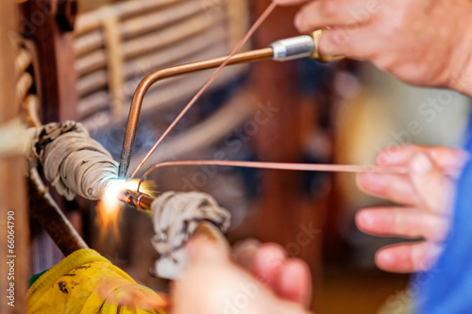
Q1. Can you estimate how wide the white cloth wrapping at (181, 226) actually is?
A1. Around 6.3 cm

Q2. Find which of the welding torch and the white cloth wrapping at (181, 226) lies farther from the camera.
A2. The welding torch

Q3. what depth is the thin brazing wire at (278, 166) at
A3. Around 75.7 cm

